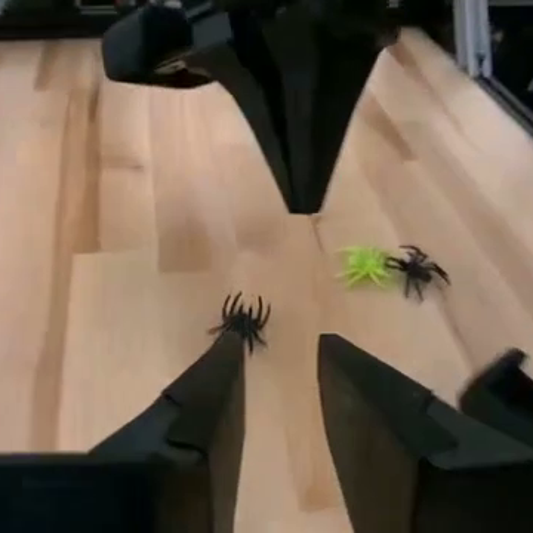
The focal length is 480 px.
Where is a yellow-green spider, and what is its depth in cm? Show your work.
Position in the image: (364, 258)
Edge pixels: (344, 266), (387, 266)
Size in the image = 387 - 344 = 43 px
Physical size: about 2.3 cm
Depth = focal length * physical size / size in the image = 480 * 2.3 / 43 = 25.7 cm
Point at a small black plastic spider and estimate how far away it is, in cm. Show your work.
Position in the image: (243, 320)
Edge pixels: (222, 308), (263, 328)
Size in the image = sqrt((263 - 222)^2 + (328 - 308)^2) = 46 px
Physical size: about 2.2 cm
Depth = focal length * physical size / size in the image = 480 * 2.2 / 46 = 23.0 cm
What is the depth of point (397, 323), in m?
0.230
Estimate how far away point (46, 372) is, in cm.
20.5
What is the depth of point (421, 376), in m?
0.211
